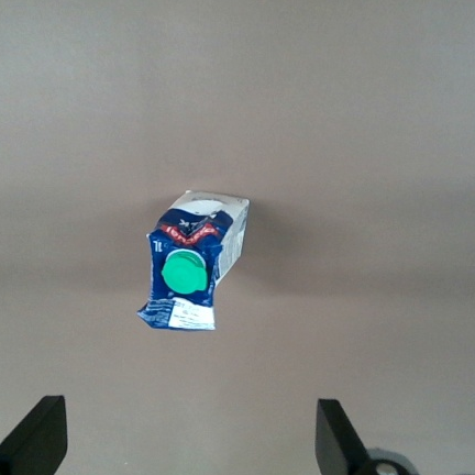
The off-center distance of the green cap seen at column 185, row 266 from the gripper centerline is 0.7 in to the left.
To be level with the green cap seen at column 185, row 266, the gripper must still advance 6.4 in.
